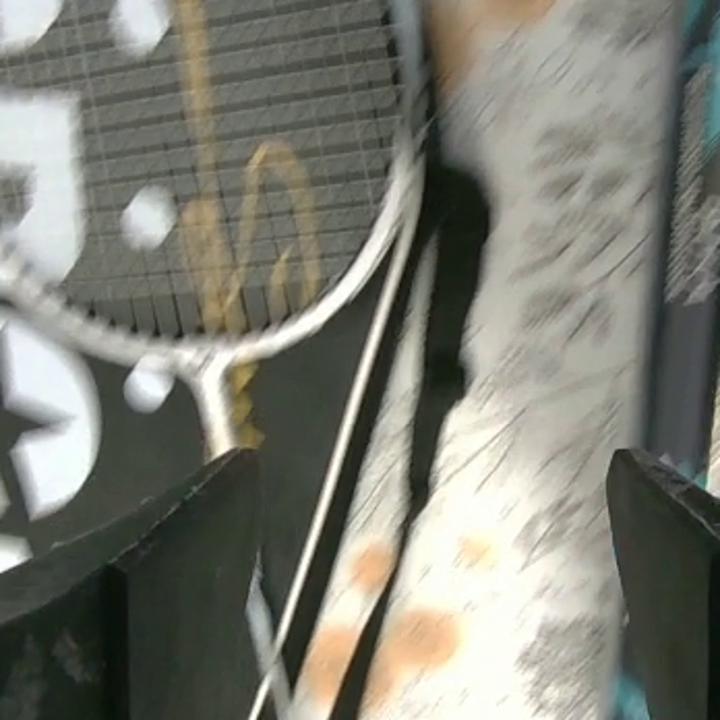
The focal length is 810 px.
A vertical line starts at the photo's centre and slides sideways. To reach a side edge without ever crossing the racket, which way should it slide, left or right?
right

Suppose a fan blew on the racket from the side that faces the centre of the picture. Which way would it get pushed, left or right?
left

